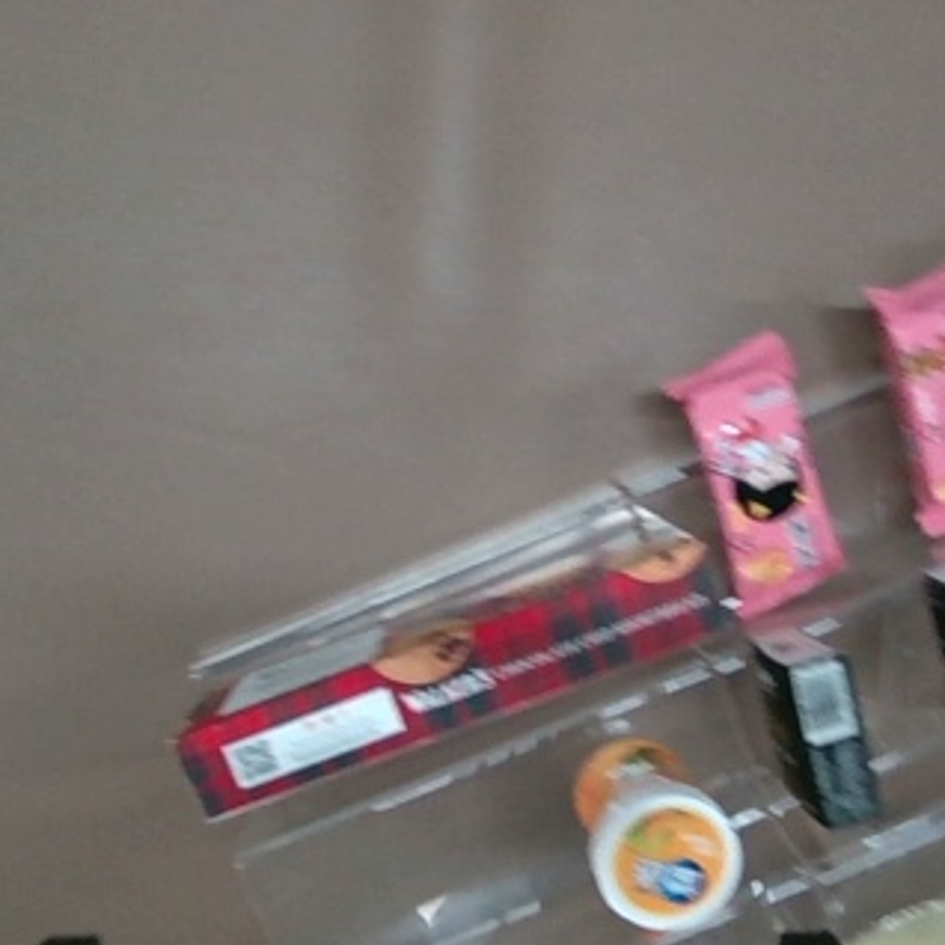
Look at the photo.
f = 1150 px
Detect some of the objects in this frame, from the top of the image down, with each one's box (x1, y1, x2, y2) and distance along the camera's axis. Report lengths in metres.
- pink snack packet: [663, 333, 844, 618]; 0.534 m
- red cookie box: [178, 532, 734, 817]; 0.482 m
- small black box: [752, 630, 880, 826]; 0.461 m
- orange and white cup: [574, 737, 743, 930]; 0.436 m

